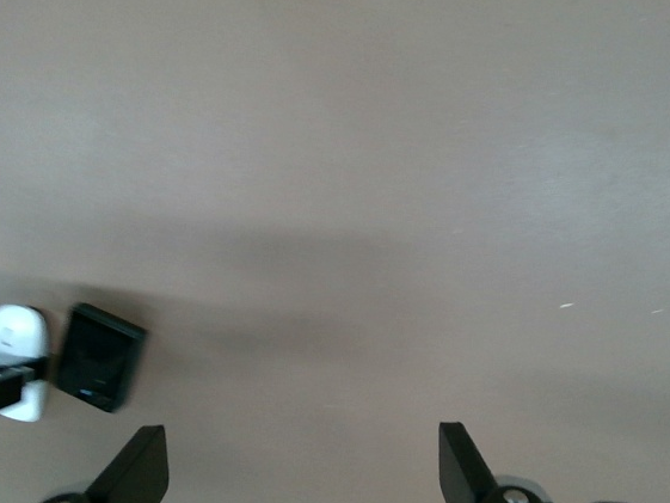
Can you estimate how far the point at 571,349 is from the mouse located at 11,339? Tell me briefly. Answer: About 19 inches.
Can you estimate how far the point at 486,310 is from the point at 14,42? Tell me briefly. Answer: About 19 inches.
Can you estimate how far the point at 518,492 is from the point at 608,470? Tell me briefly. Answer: About 13 inches.
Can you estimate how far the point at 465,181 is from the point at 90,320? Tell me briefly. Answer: About 13 inches.
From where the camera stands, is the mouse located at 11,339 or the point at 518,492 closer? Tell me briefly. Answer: Looks like the point at 518,492.
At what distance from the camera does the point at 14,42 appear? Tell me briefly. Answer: 16 inches.
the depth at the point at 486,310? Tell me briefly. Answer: It's 14 inches away.
